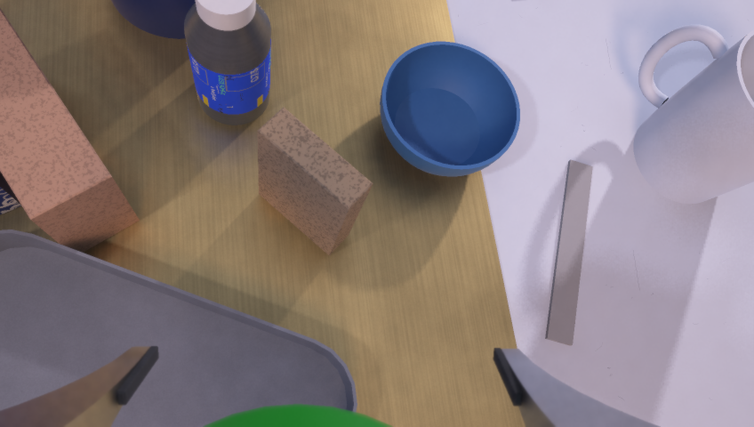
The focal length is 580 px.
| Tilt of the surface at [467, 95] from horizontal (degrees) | 47° |
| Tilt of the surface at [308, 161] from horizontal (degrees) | 0° |
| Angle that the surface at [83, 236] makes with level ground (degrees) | 90° |
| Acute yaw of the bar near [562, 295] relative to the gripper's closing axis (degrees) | 77° |
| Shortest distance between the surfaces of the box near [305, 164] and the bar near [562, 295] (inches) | 5.5 inches |
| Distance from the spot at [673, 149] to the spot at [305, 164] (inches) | 10.2 inches |
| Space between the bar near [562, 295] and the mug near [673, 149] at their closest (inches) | 1.5 inches |
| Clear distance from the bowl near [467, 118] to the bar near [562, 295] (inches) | 2.4 inches |
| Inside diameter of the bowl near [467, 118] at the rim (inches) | 3.4 inches |
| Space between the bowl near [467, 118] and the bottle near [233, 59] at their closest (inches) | 2.7 inches |
